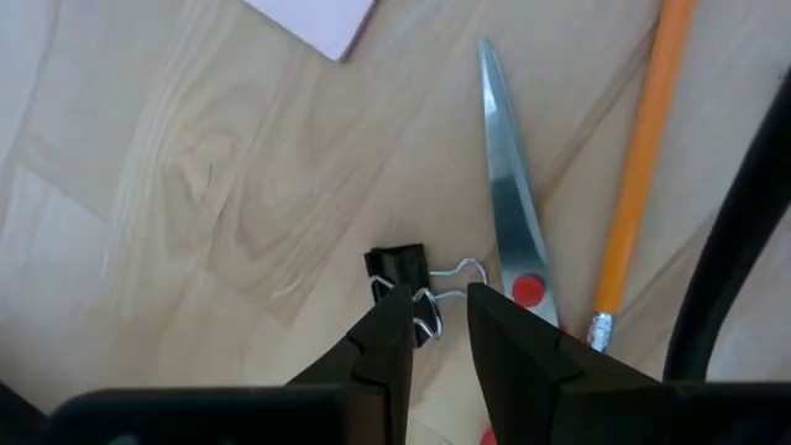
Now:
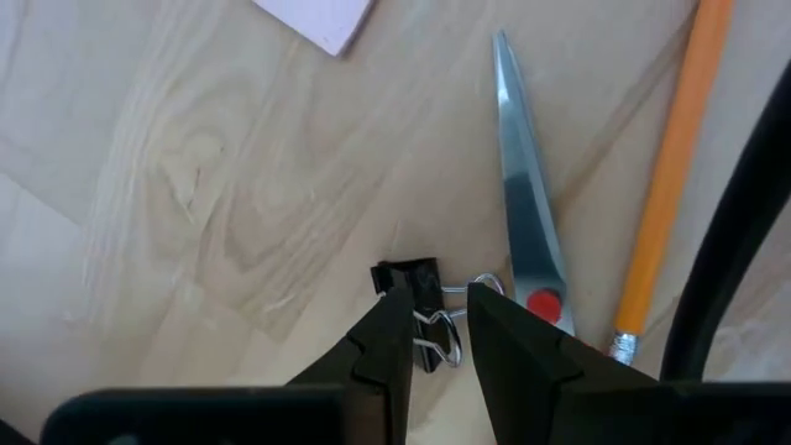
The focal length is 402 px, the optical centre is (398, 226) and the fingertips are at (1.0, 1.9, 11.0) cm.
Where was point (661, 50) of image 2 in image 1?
[633, 51]
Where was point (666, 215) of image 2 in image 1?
[638, 206]
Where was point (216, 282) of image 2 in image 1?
[228, 270]
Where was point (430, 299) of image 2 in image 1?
[417, 281]
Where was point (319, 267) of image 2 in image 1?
[322, 255]
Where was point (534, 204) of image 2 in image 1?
[519, 201]
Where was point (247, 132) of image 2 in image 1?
[256, 132]
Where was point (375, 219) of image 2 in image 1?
[370, 209]
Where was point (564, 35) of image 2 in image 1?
[544, 38]
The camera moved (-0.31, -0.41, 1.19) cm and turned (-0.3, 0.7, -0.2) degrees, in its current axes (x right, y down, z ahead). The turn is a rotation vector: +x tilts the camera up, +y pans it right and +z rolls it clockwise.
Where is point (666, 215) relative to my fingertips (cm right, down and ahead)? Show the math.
Match in image 1: (638, 206)
Lens distortion: small
Without the rotation = (638, 206) rotated by (0.3, -0.7, 0.2) degrees = (632, 205)
Parallax in x = 632 - 666 = -34 px
Pixels from centre = 632 - 398 = 234 px
Depth = (focal length · move right - pixels from centre · move ahead) / parallax = (402 · (-0.31) - 234 · 1.19) / (-34) = (-124.62 - 278.46) / (-34) = -403.08 / (-34) = 11.9 cm
Right of the camera = (x - centre x) · depth / focal length = (666 - 398) · 11.9 / 402 = 7.9 cm
Down from the camera = (y - centre y) · depth / focal length = (215 - 226) · 11.9 / 402 = -0.3 cm
From the fingertips = (right, down, depth) - fingertips = (7.9, -0.3, 11.9) - (1.0, 1.9, 11.0) = (6.9, -2.2, 0.9) cm
Between the fingers? no
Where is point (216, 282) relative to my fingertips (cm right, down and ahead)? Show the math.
Match in image 1: (228, 270)
Lens distortion: small
Without the rotation = (228, 270) rotated by (0.3, -0.7, 0.2) degrees = (222, 267)
Parallax in y = 267 - 282 = -15 px
Pixels from centre = 267 - 226 = 41 px
Depth = (focal length · move down - pixels from centre · move ahead) / parallax = (402 · (-0.41) - 41 · 1.19) / (-15) = (-164.82 - 48.79) / (-15) = -213.61 / (-15) = 14.2 cm
Right of the camera = (x - centre x) · depth / focal length = (216 - 398) · 14.2 / 402 = -6.4 cm
Down from the camera = (y - centre y) · depth / focal length = (282 - 226) · 14.2 / 402 = 2.0 cm
From the fingertips = (right, down, depth) - fingertips = (-6.4, 2.0, 14.2) - (1.0, 1.9, 11.0) = (-7.4, 0.1, 3.2) cm
Between the fingers? no
